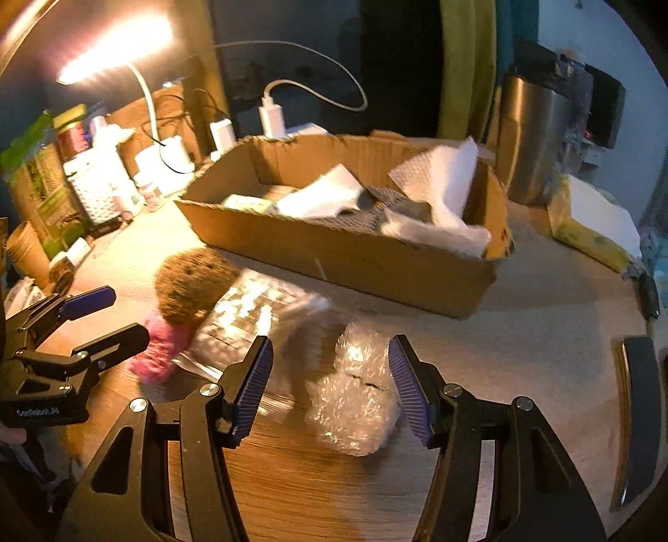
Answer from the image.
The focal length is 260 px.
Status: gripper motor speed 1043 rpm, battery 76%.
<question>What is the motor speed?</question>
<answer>1043 rpm</answer>
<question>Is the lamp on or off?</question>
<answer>The lamp is on.</answer>
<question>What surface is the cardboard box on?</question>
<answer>It is on a wooden tabletop.</answer>
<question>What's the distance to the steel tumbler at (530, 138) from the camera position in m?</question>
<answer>0.182</answer>
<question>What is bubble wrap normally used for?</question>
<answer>Protecting items from damage</answer>
